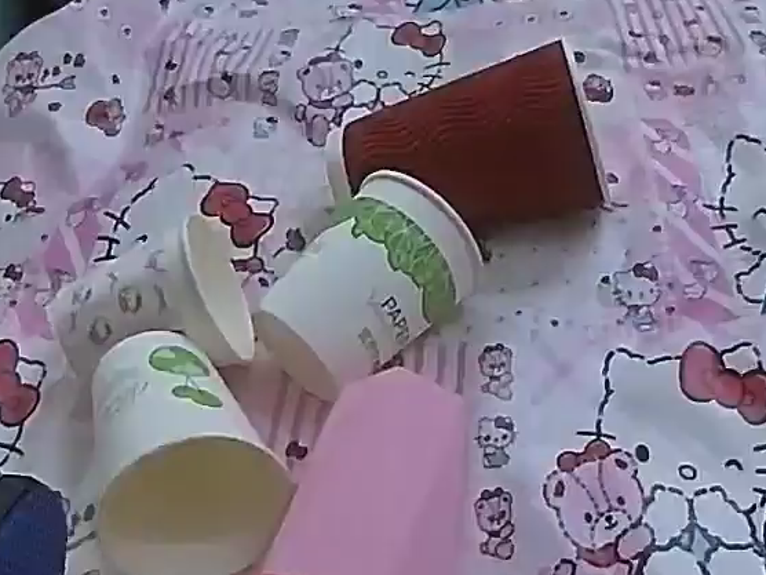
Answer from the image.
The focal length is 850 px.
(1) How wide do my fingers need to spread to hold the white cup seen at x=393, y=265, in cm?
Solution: Side to side, the width of the white cup seen at x=393, y=265 is about 5.8 cm.
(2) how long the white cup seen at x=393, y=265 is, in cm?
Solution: The object referred to as the white cup seen at x=393, y=265 is roughly 9.6 cm long.
